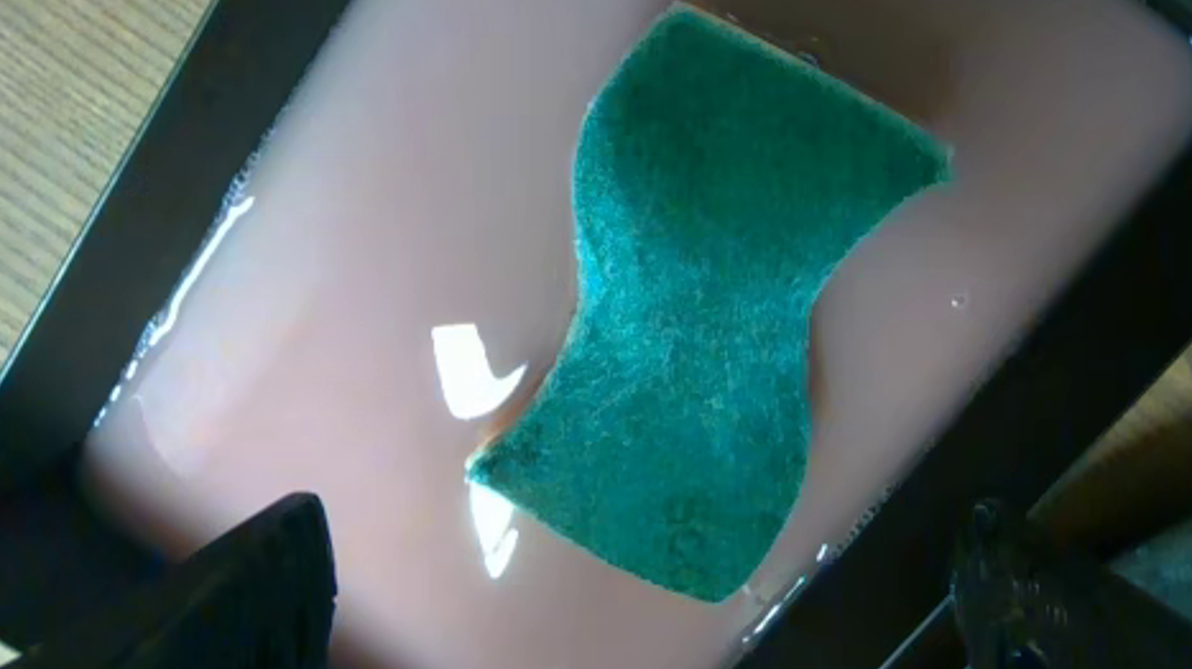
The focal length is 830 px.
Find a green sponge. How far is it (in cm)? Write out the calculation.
Pixel: (713, 340)
Edge pixels: (579, 545), (806, 64)
Span in the image = √((806 − 579)² + (545 − 64)²) = 532 px
Actual span ≈ 11.5 cm
Depth = focal length × actual span / span in the image = 830 × 11.5 / 532 = 17.9 cm
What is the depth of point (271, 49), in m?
0.175
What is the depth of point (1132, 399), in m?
0.158
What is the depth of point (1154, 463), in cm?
20.2
